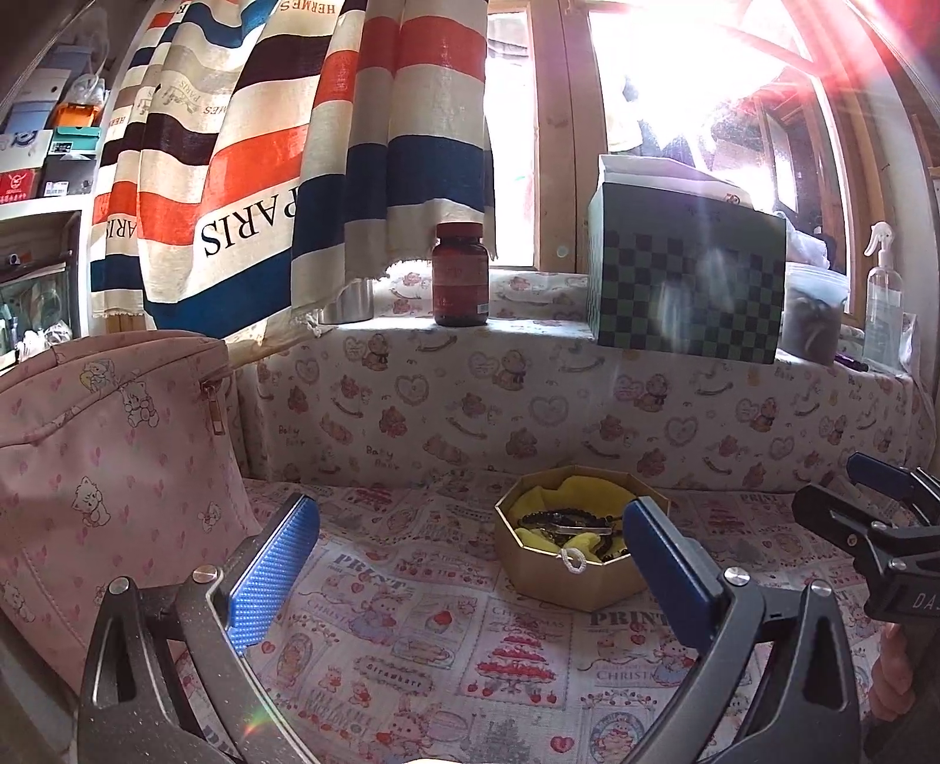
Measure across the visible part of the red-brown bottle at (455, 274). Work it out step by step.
Physical size: about 5.5 cm
Opposite edges: (432, 274), (489, 274)
Size in pixels = 489 - 432 = 57 px
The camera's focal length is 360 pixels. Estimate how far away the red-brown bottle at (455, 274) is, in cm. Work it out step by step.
Distance from the camera = focal length * physical size / size in pixels = 360 * 5.5 / 57 = 34.7 cm
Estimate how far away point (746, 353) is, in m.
0.243
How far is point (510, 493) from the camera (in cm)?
26.4
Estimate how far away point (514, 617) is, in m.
0.182
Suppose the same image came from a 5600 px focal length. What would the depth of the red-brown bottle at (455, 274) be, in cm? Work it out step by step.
Distance from the camera = focal length * physical size / size in pixels = 5600 * 5.5 / 57 = 540.4 cm
